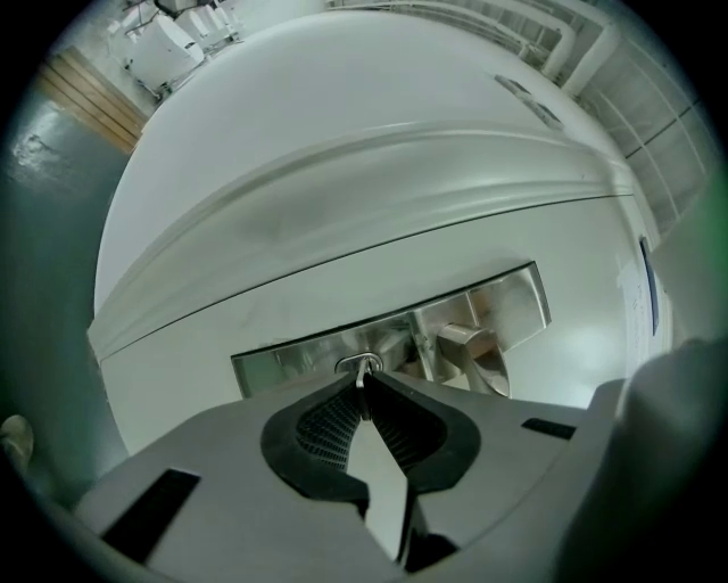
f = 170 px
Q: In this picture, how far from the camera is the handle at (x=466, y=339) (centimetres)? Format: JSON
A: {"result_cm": 8.2}
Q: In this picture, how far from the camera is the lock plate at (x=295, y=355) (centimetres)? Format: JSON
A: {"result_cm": 13.2}
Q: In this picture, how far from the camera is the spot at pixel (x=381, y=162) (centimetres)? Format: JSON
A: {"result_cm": 13.4}
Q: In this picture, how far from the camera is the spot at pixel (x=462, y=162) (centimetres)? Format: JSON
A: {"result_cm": 13.4}
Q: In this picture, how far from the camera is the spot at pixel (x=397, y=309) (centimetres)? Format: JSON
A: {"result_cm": 13.5}
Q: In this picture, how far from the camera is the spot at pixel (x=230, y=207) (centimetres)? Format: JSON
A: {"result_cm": 13.6}
